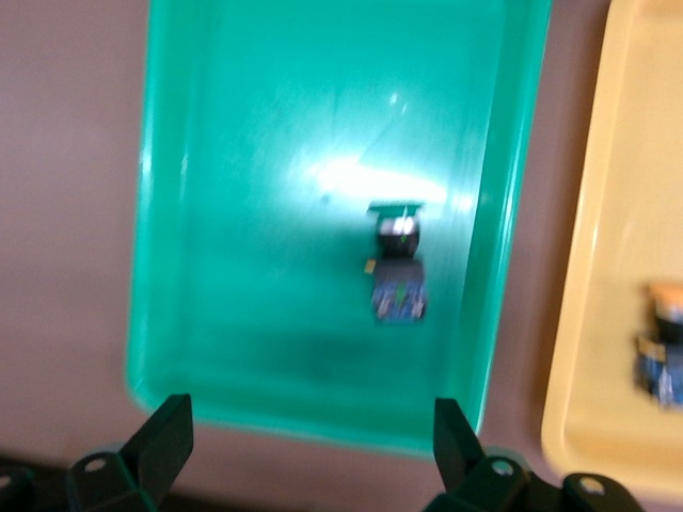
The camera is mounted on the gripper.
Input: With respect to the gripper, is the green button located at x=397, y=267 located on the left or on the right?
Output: The answer is right.
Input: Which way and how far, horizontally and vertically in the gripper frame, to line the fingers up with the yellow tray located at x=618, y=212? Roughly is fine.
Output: Shift 8in to the right and 3in up.
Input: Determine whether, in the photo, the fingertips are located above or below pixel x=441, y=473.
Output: In the photo, the fingertips are above pixel x=441, y=473.
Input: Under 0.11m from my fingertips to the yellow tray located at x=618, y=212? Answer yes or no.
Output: No
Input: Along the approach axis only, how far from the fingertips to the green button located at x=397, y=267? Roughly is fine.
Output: Something like 4in.
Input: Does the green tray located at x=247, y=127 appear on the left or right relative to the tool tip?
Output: Left for the green tray located at x=247, y=127.
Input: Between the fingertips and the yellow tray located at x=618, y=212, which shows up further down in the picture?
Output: The fingertips are further down in the picture.
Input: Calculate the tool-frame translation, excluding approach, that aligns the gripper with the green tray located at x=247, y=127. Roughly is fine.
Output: Shift 2in to the left and 5in up.
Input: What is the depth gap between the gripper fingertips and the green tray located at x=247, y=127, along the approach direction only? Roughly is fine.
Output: Estimated 6in.
